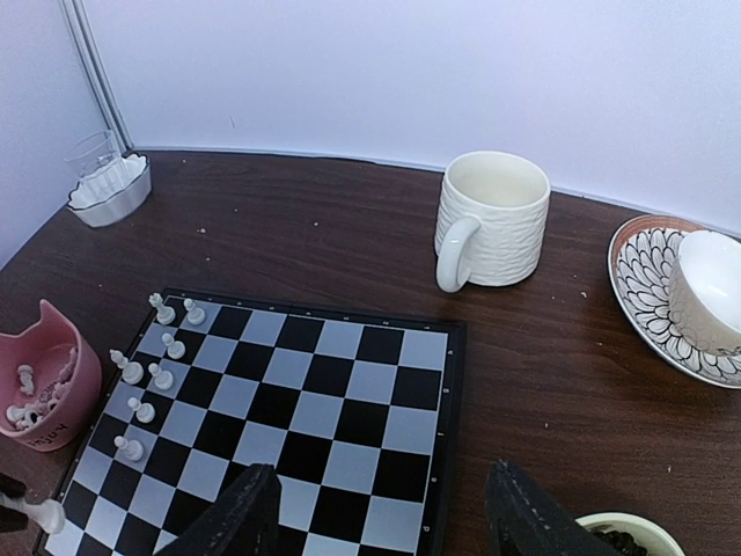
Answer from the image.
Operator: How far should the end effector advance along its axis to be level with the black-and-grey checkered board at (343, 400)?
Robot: 5.5 inches
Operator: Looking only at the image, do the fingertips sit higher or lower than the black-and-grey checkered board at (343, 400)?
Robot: lower
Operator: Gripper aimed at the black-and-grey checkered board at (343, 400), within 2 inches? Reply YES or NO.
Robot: NO
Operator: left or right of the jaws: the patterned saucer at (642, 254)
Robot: right
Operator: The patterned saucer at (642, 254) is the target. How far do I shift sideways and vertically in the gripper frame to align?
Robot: 10.4 inches to the right, 1.1 inches down
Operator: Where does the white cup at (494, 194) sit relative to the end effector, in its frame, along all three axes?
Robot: 4.2 inches to the right, 0.6 inches up, 11.3 inches forward
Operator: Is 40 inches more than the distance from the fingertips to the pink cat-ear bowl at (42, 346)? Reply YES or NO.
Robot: YES
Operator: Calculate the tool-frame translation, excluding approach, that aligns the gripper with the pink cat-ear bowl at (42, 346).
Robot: 13.6 inches to the left, 4.0 inches down
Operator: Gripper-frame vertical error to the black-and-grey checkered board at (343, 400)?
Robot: 3.8 inches down
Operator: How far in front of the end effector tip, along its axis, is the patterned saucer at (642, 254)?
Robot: 9.9 inches
